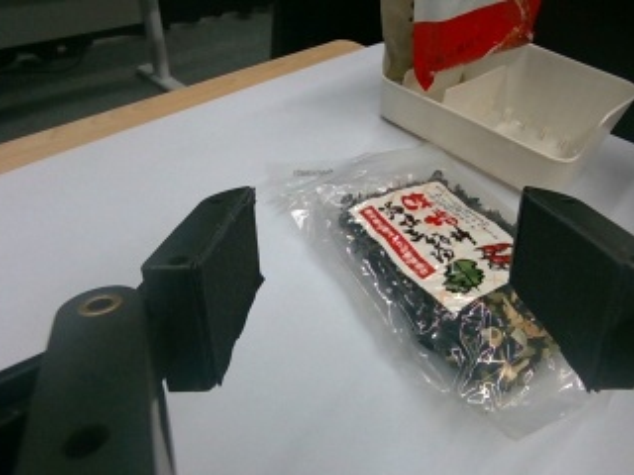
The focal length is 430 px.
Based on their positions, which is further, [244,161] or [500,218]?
[244,161]

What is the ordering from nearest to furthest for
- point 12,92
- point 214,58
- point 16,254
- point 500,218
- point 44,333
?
point 44,333 → point 16,254 → point 500,218 → point 12,92 → point 214,58

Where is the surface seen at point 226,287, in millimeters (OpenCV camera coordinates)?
(-17, 10, 86)

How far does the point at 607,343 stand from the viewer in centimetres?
7.4

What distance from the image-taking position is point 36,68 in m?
1.904

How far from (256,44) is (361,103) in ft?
6.667

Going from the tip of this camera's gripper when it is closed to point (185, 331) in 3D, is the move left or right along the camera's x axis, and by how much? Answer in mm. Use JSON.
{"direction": "left", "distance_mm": 38}

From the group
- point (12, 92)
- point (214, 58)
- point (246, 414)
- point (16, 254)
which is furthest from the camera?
point (214, 58)

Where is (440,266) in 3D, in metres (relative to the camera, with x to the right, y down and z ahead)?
(0.087, 0.020, 0.294)

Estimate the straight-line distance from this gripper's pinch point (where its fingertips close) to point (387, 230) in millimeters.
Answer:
217

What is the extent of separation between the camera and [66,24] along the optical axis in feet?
5.275

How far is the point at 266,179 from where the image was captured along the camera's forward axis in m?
0.389

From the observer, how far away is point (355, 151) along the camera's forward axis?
0.434 metres

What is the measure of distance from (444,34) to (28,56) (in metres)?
2.071

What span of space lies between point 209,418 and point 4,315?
5.62 inches

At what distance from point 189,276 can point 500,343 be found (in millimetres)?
229

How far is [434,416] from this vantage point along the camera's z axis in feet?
0.793

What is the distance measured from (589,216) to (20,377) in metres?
0.106

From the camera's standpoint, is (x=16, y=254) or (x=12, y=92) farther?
(x=12, y=92)

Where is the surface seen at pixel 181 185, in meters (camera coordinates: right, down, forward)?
(-0.114, -0.044, 0.376)

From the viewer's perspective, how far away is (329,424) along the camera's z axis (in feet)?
0.775

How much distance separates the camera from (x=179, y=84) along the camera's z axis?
1.857 meters

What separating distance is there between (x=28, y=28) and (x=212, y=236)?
73.70 inches

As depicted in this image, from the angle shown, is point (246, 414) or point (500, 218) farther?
point (500, 218)

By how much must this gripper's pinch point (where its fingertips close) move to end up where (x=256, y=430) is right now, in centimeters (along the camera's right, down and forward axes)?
(-4.7, 10.7, 12.6)

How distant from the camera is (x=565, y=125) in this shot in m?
0.457

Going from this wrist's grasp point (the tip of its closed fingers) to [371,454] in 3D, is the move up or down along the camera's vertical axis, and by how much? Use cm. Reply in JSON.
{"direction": "down", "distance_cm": 12.0}
